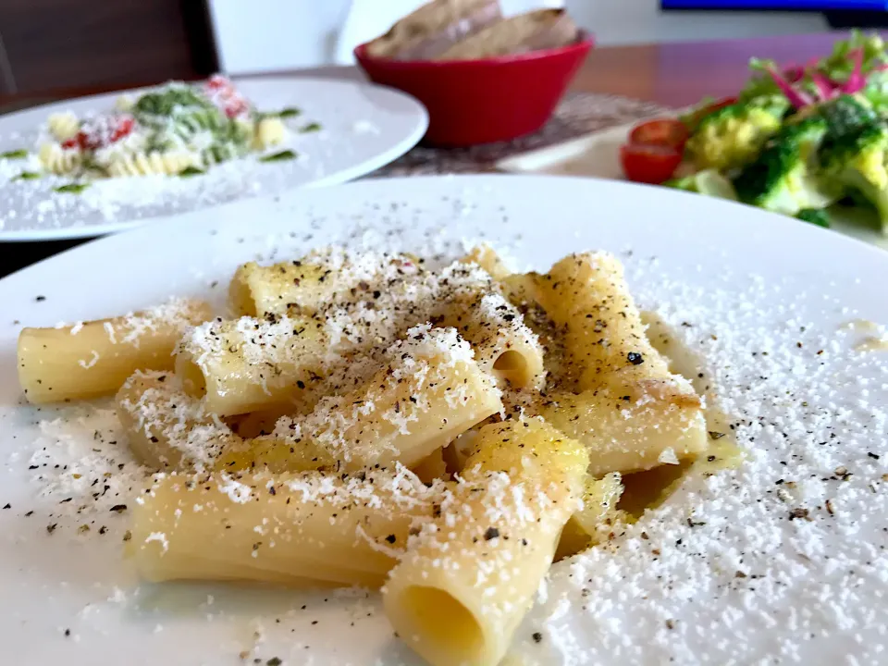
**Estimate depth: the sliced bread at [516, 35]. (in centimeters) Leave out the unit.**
67.6

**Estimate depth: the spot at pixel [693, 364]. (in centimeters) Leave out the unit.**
41.2

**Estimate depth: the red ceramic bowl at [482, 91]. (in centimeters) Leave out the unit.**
64.0

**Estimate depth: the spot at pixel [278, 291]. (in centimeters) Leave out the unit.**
42.7

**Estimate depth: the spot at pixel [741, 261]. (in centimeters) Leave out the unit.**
44.8

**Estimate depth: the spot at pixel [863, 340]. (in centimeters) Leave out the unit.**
40.2

